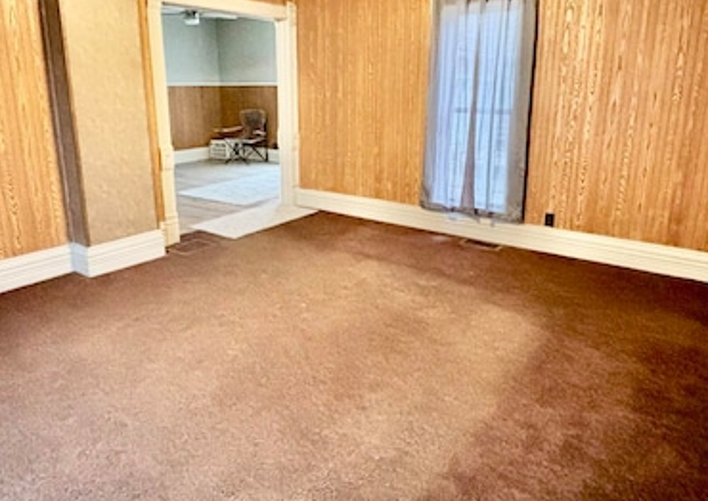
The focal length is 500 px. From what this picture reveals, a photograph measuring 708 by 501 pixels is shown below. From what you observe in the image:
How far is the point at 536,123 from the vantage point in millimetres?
3817

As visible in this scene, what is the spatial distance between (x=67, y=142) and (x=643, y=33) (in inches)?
153

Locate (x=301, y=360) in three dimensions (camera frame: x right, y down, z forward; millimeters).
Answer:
(-256, 515, 2381)

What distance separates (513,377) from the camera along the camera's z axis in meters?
2.29

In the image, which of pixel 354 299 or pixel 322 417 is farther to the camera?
pixel 354 299

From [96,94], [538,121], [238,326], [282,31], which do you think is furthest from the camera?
[282,31]

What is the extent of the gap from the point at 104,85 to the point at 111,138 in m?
0.36

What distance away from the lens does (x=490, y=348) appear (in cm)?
253

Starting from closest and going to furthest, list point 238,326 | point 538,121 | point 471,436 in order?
point 471,436 < point 238,326 < point 538,121

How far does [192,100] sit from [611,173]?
722cm

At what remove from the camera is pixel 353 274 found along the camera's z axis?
3481 millimetres

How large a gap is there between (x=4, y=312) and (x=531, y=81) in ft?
12.6

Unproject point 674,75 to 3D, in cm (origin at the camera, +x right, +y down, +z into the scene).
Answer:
(206, -114, 327)

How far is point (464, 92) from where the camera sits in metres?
4.01

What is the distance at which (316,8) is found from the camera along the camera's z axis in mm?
4704

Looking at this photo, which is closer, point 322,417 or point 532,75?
point 322,417

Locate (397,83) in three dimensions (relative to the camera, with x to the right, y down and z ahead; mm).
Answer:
(374, -1511, 4424)

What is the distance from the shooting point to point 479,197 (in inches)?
162

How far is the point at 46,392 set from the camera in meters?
2.09

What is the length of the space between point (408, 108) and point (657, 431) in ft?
10.6

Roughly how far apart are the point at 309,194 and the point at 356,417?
3.57m

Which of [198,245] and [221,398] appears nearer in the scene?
[221,398]

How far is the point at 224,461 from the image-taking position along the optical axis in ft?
5.71
